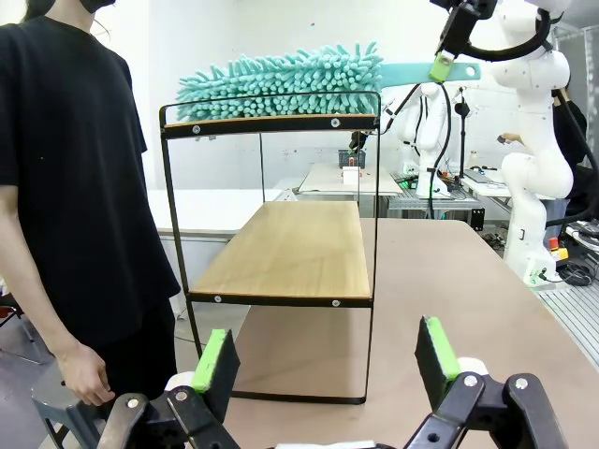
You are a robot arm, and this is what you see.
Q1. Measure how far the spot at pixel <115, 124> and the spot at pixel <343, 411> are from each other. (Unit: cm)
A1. Approximately 59.4cm.

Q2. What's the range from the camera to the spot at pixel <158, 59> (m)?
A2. Approximately 1.739m.

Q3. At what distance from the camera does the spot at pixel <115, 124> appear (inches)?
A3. Approximately 21.1in.

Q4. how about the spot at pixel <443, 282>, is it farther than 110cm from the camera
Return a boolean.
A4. False

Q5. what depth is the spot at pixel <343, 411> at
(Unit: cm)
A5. Approximately 37.6cm.

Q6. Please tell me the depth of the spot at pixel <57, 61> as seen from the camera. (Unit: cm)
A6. Approximately 38.9cm.

